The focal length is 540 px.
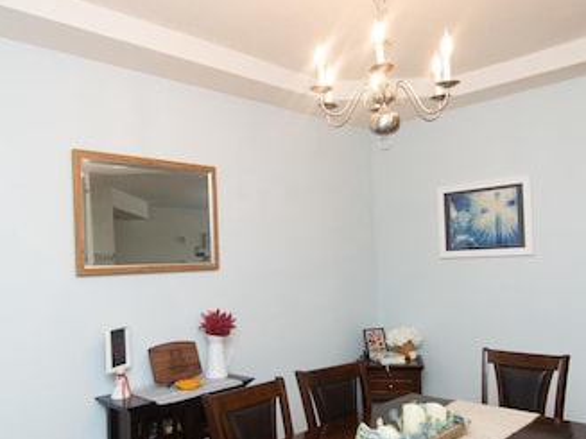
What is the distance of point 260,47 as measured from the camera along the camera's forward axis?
10.1 feet

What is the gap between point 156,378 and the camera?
279cm

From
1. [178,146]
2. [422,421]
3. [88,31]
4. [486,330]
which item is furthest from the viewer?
[486,330]

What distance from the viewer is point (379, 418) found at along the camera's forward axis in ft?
7.19

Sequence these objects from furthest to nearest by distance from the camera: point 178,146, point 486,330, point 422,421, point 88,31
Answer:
1. point 486,330
2. point 178,146
3. point 88,31
4. point 422,421

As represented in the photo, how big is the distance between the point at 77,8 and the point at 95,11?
3.2 inches

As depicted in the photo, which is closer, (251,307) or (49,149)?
(49,149)

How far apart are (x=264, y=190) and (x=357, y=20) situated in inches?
47.7

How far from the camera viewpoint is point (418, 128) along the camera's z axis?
4149 mm

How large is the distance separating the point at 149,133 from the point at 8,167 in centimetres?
76

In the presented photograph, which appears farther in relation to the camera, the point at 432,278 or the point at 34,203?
the point at 432,278

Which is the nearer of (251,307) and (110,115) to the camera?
(110,115)

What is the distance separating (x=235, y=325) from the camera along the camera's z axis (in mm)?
3263

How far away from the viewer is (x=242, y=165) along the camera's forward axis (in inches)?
135

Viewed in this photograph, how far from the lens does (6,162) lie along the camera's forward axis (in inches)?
96.8

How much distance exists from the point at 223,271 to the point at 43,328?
42.6 inches

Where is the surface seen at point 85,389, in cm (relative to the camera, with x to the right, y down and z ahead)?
(-103, 84, 261)

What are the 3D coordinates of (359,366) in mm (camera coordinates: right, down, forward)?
(315, 705, 2547)

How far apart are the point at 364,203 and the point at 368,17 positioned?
1754 mm

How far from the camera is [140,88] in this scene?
9.74 ft

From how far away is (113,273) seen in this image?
2.75 meters

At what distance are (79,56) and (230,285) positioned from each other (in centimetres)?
149

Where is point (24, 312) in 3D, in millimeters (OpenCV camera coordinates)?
(-1234, 431, 2444)
